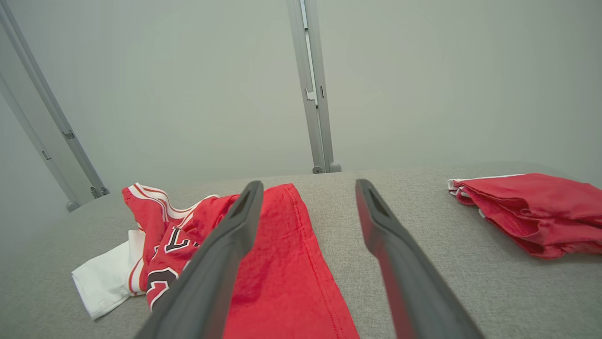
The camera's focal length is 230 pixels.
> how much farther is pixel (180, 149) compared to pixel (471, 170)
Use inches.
18.6
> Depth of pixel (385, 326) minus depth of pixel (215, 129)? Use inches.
-24.9
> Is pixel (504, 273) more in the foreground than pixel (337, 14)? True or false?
true
